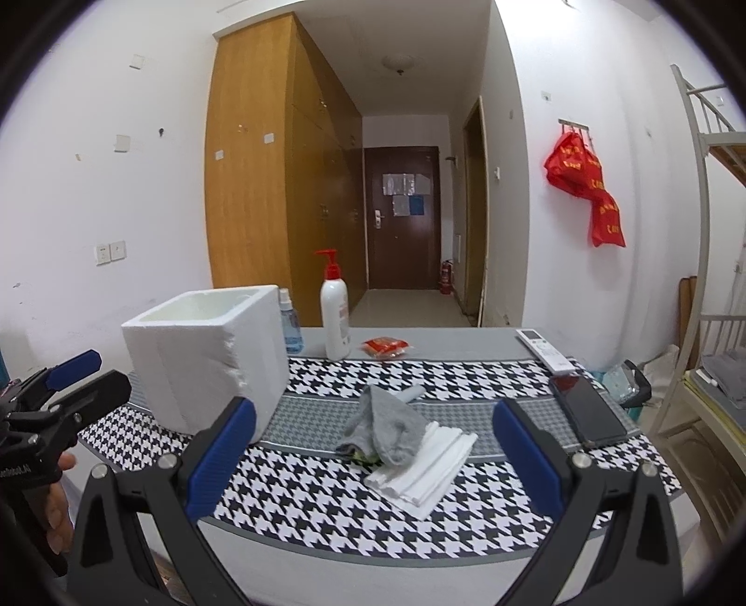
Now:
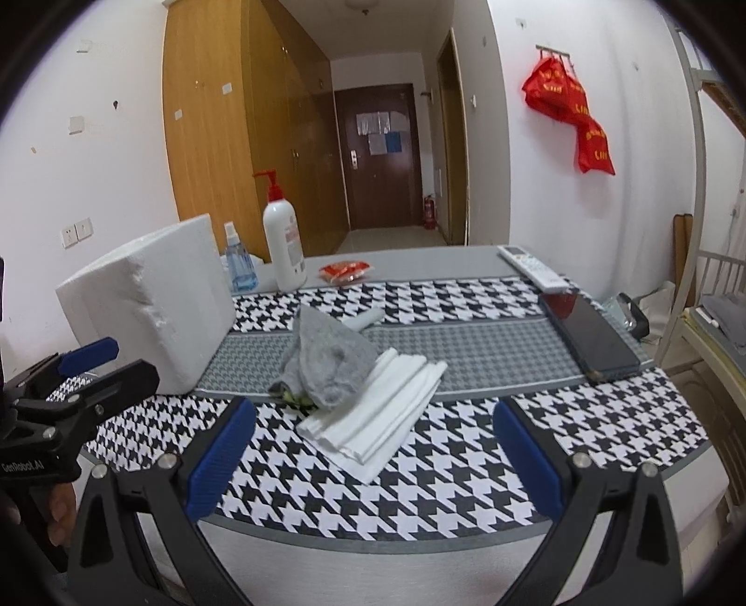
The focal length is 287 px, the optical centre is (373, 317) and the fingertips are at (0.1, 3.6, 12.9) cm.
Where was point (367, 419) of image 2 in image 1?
[421, 474]
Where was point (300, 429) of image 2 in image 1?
[368, 480]
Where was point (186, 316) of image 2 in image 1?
[258, 378]
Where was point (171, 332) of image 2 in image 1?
[249, 391]
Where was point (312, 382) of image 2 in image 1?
[383, 446]
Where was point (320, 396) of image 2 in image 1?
[389, 457]
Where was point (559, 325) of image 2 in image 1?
[564, 403]
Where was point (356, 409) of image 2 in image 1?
[412, 467]
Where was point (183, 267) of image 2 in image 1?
[259, 335]
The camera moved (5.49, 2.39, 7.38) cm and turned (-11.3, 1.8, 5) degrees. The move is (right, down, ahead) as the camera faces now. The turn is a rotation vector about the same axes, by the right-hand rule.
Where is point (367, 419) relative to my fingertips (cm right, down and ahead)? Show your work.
In image 1: (421, 474)
Lens distortion: too large to triangulate
Depth by eye: about 20.7 cm
Right of the camera: about -0.4 cm
Down from the camera: about 7.7 cm
Offset = (right, down, depth) - fingertips = (-0.4, 7.7, 20.7) - (0.1, 3.6, 12.9) = (-0.5, 4.1, 7.8) cm
Between the fingers? no
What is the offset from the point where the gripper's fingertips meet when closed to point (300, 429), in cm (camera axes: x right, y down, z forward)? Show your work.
In image 1: (368, 480)
Lens distortion: too large to triangulate
Depth by eye: about 20.5 cm
Right of the camera: about -5.7 cm
Down from the camera: about 8.7 cm
Offset = (right, down, depth) - fingertips = (-5.7, 8.7, 20.5) - (0.1, 3.6, 12.9) = (-5.8, 5.1, 7.6) cm
Between the fingers? no
